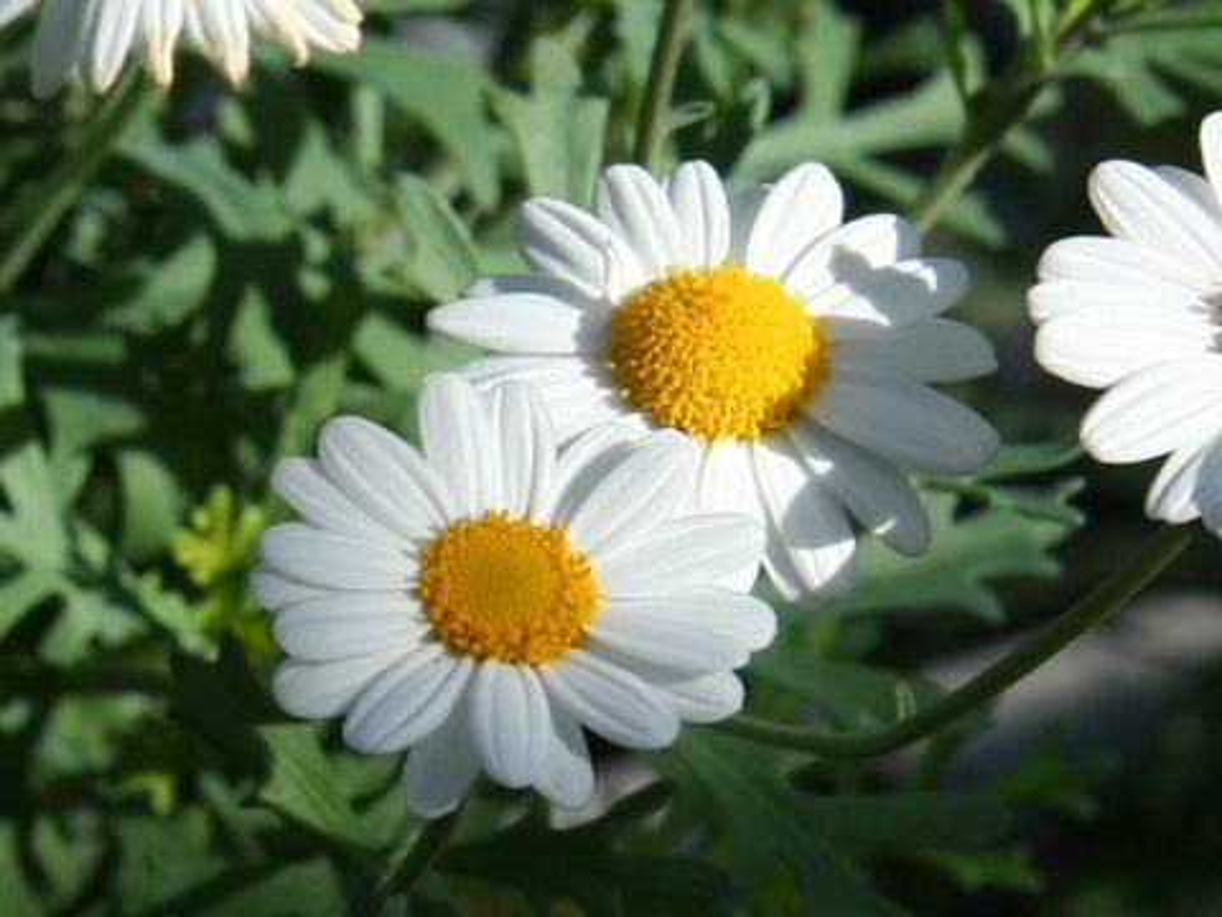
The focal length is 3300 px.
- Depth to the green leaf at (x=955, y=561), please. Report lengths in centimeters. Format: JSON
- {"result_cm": 29.5}
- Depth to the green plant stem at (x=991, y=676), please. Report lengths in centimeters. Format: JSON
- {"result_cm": 22.5}
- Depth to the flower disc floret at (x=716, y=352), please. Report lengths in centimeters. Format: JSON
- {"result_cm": 23.0}
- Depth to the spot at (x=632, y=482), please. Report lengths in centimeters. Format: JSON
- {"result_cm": 22.1}
